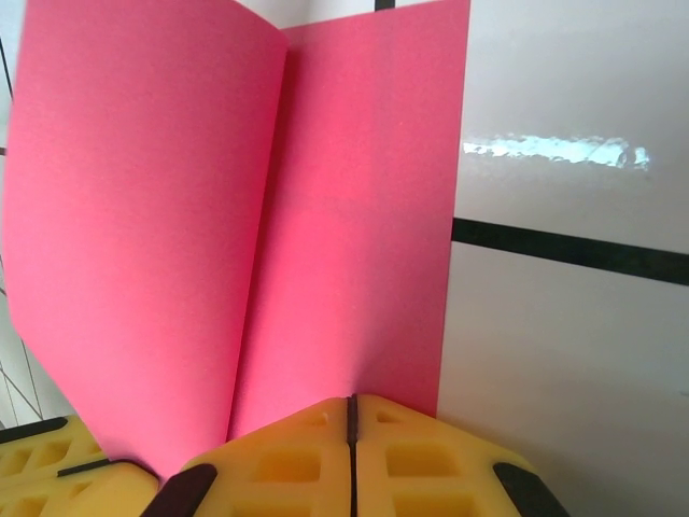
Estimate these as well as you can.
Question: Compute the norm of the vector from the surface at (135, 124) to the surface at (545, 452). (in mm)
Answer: My estimate is 90 mm.

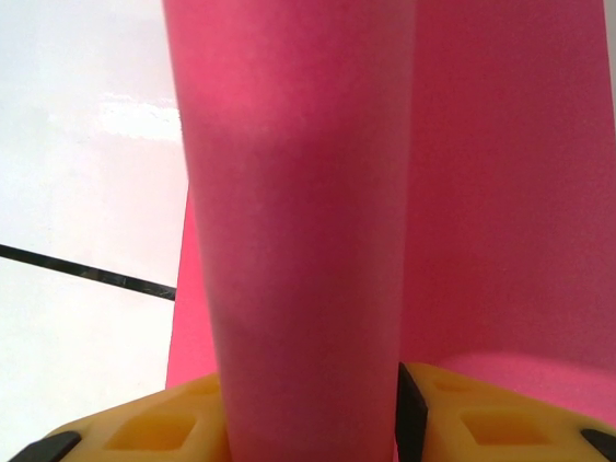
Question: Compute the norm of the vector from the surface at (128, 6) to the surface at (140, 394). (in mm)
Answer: My estimate is 110 mm.

